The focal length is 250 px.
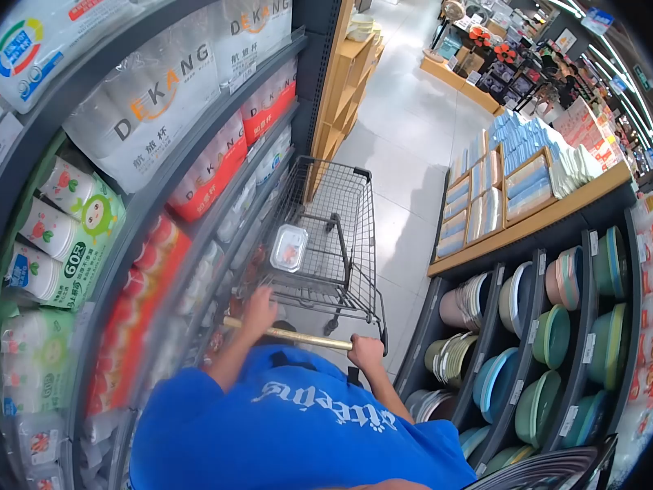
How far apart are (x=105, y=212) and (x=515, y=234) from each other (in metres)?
1.520

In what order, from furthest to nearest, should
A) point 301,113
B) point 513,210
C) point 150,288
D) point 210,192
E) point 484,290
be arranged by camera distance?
point 484,290, point 513,210, point 301,113, point 210,192, point 150,288

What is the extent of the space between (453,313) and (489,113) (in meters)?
3.043

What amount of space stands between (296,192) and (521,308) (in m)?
1.342

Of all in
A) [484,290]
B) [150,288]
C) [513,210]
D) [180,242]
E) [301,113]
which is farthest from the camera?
[484,290]

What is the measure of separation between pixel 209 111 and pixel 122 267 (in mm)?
348

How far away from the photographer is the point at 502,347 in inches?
38.38

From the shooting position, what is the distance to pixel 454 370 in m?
1.150

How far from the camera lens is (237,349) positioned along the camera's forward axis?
0.539 meters

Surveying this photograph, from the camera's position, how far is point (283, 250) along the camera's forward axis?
1.221 meters

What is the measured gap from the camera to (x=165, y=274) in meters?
0.560

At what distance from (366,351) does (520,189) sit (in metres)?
1.203

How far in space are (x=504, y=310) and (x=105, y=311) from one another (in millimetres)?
1500

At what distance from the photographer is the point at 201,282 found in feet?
2.684

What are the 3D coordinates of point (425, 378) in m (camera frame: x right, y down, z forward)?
(0.721, 0.938, 1.514)

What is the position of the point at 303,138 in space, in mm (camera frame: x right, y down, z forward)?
(-101, -497, 1098)

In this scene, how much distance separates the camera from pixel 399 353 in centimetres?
167.4

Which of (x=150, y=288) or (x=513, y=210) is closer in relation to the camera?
(x=150, y=288)

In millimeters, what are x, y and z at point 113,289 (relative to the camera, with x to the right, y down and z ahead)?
(-384, 77, 328)

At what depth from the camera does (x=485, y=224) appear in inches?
52.07

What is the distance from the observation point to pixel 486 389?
82.5 centimetres

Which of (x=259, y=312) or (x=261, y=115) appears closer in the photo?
(x=259, y=312)

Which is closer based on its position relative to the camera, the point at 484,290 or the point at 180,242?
the point at 180,242
